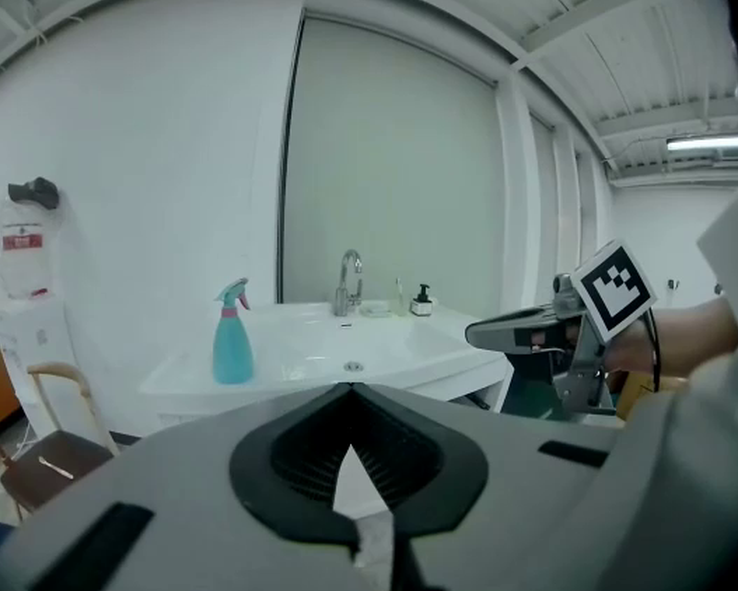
<question>Report the depth value at pixel x=269, y=394.</question>
<answer>324 millimetres</answer>
<question>How far back from the lens is pixel x=455, y=315?</question>
<answer>925 millimetres</answer>
<question>Which is farther from the spot the photo was taken from, pixel x=475, y=301 or pixel x=310, y=327?</question>
<answer>pixel x=475, y=301</answer>
<question>Between pixel x=455, y=315 and pixel x=269, y=394, how far is it?</question>
<answer>821 millimetres</answer>
<question>If I drew a straight line from pixel x=310, y=327 to pixel x=391, y=335, how long would it be?</question>
<answer>311 millimetres</answer>
<question>Quick check: how far is pixel x=475, y=301 from pixel x=485, y=258?</question>
<answer>304 millimetres</answer>
<question>Is it pixel x=195, y=244 or pixel x=485, y=258 that's closer to the camera?</question>
<answer>pixel x=195, y=244</answer>
